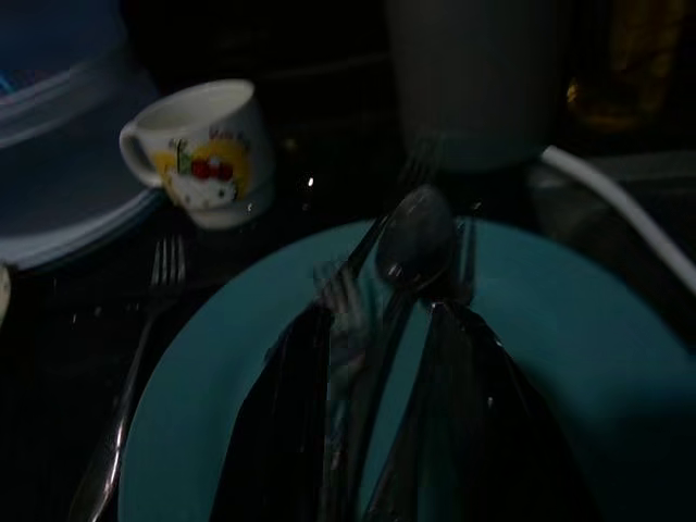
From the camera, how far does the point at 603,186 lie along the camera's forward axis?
30.0cm

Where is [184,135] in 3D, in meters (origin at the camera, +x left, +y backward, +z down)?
(0.102, -0.270, -0.073)

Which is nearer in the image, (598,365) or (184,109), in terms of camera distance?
(598,365)

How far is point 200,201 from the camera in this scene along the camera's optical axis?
303 mm

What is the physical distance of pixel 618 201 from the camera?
0.295 m

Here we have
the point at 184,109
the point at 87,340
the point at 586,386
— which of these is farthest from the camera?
the point at 184,109

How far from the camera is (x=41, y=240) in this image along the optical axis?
32.3 centimetres

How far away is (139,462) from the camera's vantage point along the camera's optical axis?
173 millimetres

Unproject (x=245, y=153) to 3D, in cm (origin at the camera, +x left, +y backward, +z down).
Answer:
(7.1, -29.3, -6.7)

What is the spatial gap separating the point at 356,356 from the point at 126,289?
0.582ft

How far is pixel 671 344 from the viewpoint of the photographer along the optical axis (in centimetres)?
15.8

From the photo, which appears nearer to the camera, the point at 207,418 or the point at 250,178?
the point at 207,418

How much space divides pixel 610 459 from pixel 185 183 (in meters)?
0.271

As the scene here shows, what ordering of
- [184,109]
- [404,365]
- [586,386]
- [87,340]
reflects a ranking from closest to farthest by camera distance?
[586,386] < [404,365] < [87,340] < [184,109]

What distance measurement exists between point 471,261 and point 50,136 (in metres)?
0.284

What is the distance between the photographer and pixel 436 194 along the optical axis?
0.803 feet

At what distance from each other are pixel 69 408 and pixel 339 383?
0.147 m

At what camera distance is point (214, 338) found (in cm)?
22.1

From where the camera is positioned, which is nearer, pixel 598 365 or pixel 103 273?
pixel 598 365

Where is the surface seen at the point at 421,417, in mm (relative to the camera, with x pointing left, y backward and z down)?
(-27, -174, 63)

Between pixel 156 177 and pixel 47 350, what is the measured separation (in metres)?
0.142

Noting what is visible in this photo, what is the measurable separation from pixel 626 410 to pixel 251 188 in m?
0.248

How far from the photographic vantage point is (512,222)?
271mm
